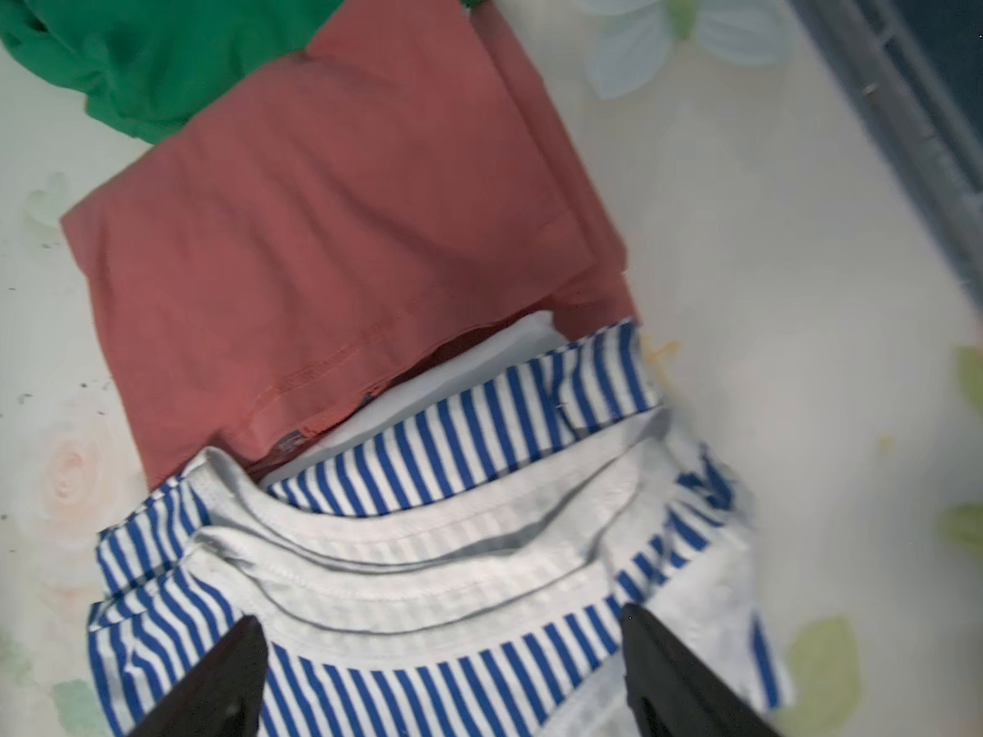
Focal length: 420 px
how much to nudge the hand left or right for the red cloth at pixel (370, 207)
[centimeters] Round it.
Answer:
3 to the left
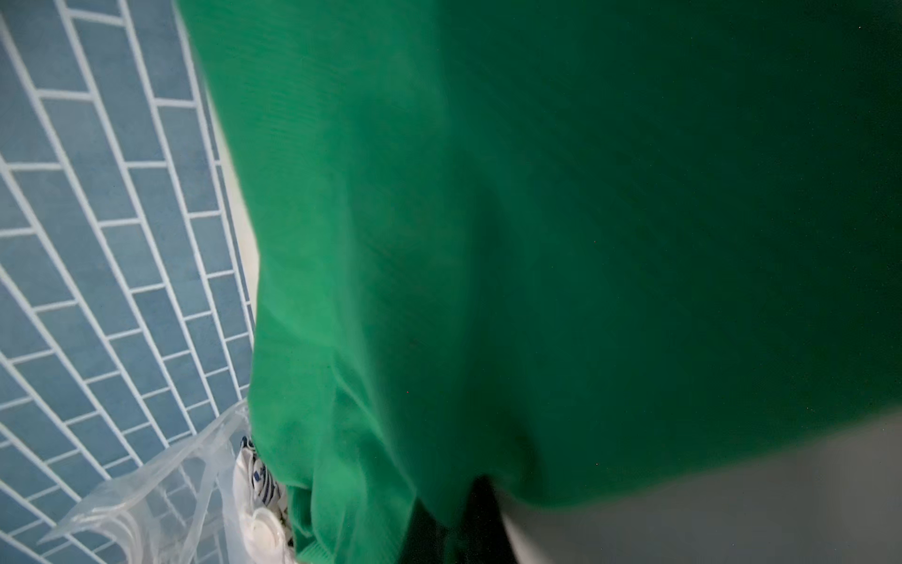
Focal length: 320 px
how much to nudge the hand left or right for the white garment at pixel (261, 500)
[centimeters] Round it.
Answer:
22 to the left
